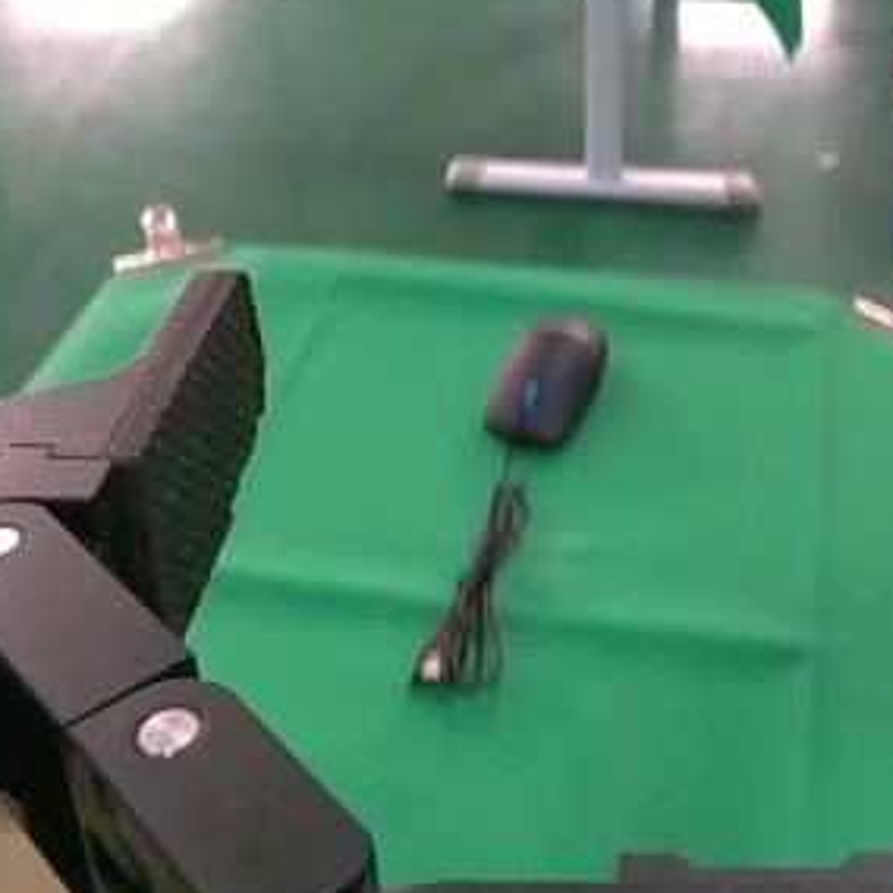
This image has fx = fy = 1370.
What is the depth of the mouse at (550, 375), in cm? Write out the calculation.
Actual size ≈ 8.9 cm
Endpoints: (520, 447), (574, 320)
Apparent size = √((574 - 520)² + (447 - 320)²) = 138 px
Distance from the camera = focal length · actual size / apparent size = 1370 · 8.9 / 138 = 88.4 cm
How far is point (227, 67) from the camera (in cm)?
275.9
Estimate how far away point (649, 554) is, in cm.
75.0
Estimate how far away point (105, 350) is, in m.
0.892
